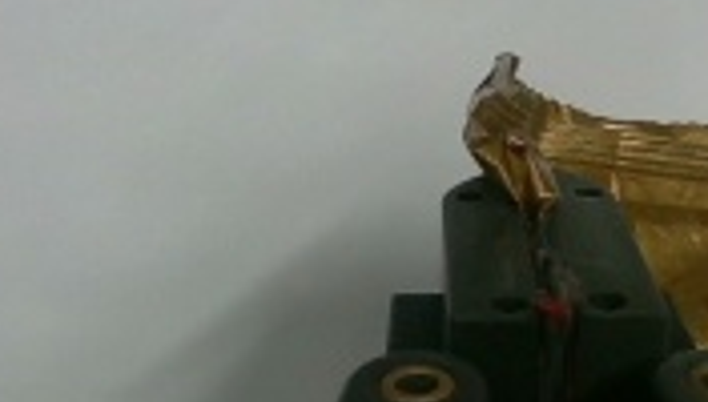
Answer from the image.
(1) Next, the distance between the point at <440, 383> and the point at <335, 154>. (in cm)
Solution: 11.6 cm
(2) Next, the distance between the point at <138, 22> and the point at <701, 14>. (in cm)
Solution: 12.9 cm
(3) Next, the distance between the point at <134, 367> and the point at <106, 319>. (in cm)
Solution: 1.1 cm
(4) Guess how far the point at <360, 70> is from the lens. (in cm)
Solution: 19.3 cm
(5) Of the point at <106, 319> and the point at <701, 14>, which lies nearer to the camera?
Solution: the point at <106, 319>
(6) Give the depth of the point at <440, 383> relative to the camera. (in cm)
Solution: 7.0 cm
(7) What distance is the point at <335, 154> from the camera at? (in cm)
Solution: 18.3 cm
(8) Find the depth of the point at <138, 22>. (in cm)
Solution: 20.1 cm
